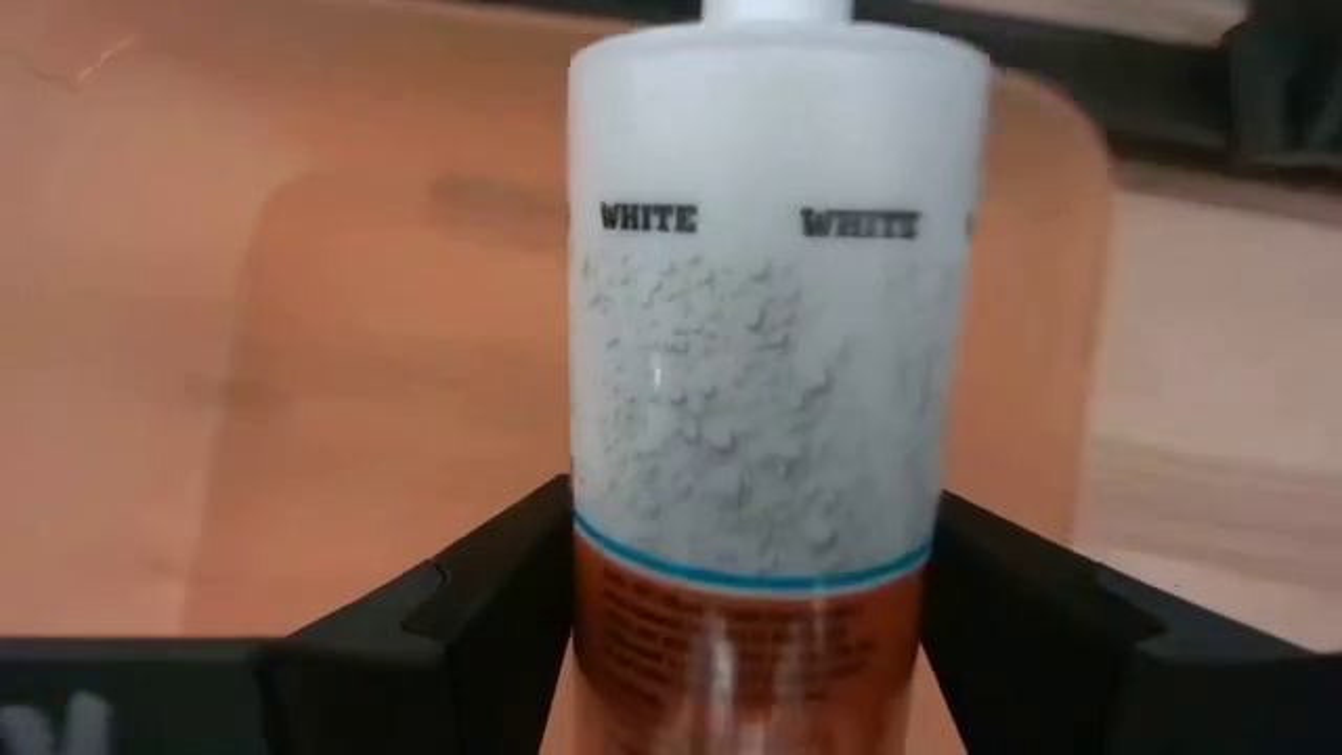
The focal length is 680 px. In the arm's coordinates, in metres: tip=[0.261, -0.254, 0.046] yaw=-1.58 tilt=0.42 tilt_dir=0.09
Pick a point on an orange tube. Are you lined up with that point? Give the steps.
Orange tube: at (776, 315)
Where the gripper would land: (739, 497)
Offset right in the image ≈ 0.001 m
Offset up in the image ≈ 0.022 m
Image right, in the arm's axes = (cos(yaw), sin(yaw)) = (cos(-1.58), sin(-1.58)) = (-0.009, -1.000)
Image up, in the arm's axes = (-sin(yaw), cos(yaw)) = (1.000, -0.009)
Move = offset right * image right + offset up * image up = 0.001 * (-0.009, -1.000) + 0.022 * (1.000, -0.009) = (0.022, -0.001) m
Goal = tip + move = (0.261, -0.254) + (0.022, -0.001) = (0.283, -0.255) m
Length of the move = sqrt(0.022^2 + (-0.001)^2) = 0.022 m
Lined up (within 0.02 m)? 0.022 >= 0.02, so no
